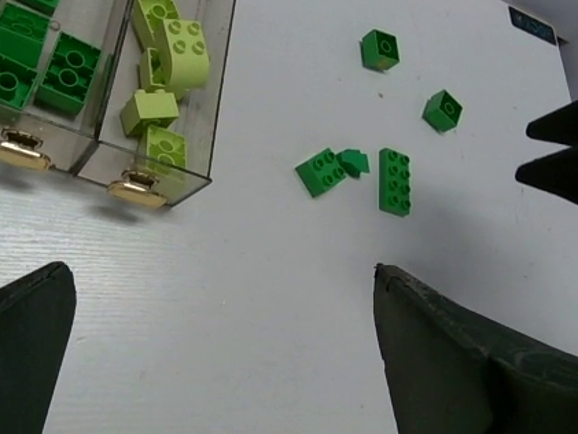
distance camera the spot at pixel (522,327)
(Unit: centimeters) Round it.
61 centimeters
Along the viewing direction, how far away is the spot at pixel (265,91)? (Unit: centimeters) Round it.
49 centimeters
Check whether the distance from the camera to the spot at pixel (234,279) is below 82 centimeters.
yes
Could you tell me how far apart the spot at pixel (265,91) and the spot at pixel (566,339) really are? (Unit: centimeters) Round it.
46 centimeters
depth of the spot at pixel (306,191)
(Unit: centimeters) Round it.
49 centimeters
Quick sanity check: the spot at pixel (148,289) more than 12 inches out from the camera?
yes
